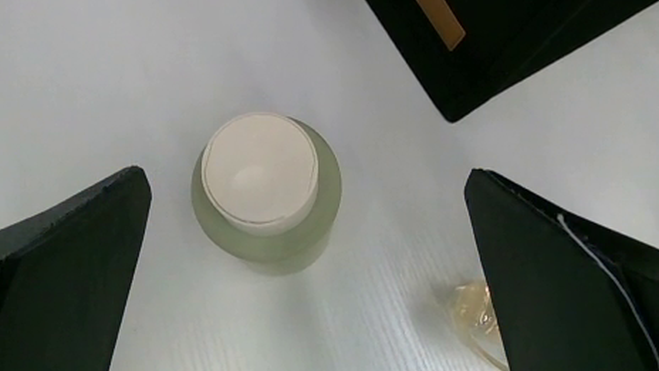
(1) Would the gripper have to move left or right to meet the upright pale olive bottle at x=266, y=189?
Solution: left
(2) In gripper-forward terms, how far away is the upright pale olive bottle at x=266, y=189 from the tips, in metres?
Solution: approx. 0.038 m
